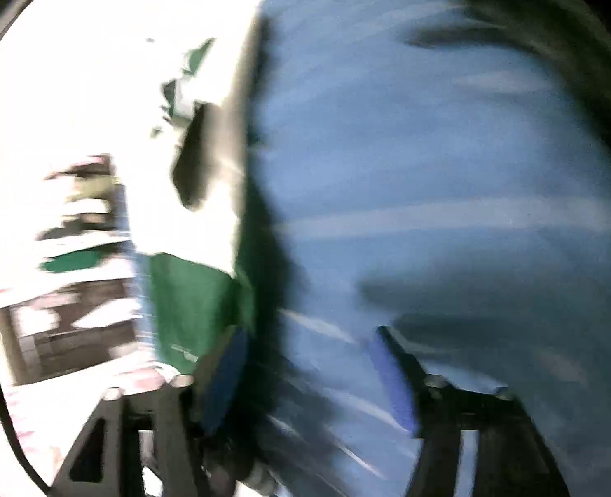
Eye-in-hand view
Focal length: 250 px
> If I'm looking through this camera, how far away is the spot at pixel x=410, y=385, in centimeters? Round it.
around 7 centimeters
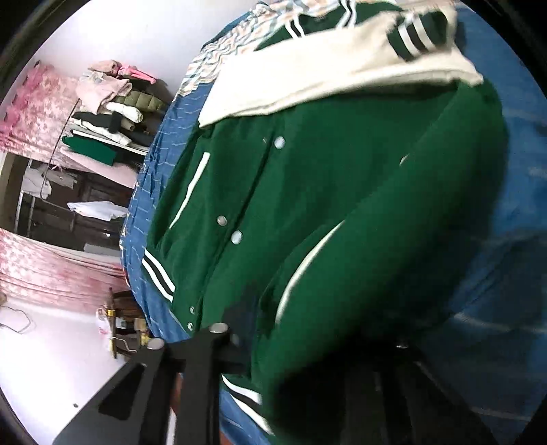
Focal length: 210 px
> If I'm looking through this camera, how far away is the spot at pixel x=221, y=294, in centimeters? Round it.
around 23 centimeters
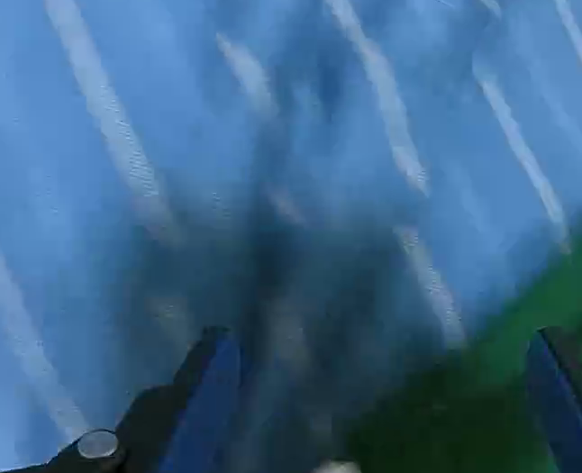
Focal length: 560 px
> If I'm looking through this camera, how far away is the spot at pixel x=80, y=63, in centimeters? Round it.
around 19 centimeters
